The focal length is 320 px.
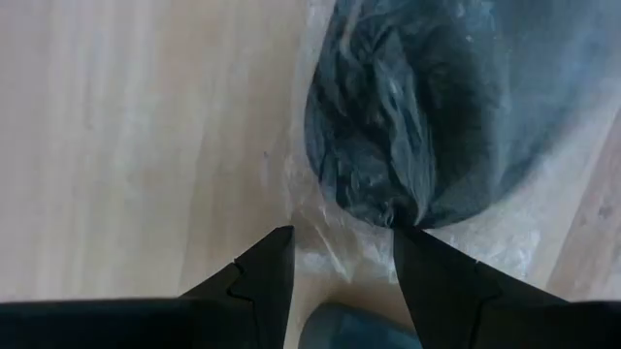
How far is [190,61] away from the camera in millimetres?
94

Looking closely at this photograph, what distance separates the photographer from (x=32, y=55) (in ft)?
0.293

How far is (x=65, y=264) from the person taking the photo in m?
0.103

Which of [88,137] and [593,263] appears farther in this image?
[593,263]

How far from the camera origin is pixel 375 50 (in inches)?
3.84

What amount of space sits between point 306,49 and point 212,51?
0.092 feet

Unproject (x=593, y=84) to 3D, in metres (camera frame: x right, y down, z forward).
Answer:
(0.099, -0.033, 0.110)

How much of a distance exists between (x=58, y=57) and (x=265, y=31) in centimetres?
6.0

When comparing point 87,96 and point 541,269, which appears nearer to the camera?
point 87,96

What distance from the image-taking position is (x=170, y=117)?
0.097 metres

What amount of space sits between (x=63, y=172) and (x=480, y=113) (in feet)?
0.442

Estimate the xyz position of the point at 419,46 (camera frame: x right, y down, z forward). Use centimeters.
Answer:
(3.4, -4.2, 9.9)

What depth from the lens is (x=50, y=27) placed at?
0.088 meters

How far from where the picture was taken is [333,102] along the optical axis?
100 mm

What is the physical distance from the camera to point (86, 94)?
9.3 cm

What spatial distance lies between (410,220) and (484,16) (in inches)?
2.75

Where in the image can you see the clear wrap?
(334, 233)

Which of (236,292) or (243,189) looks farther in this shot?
(243,189)
